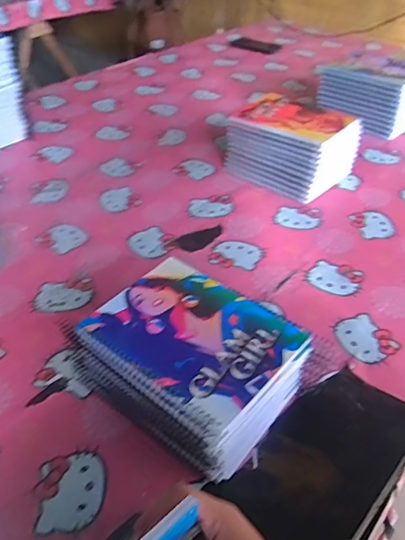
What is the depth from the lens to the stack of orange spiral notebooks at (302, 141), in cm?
92.5
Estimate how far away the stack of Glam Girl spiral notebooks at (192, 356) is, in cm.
52.3
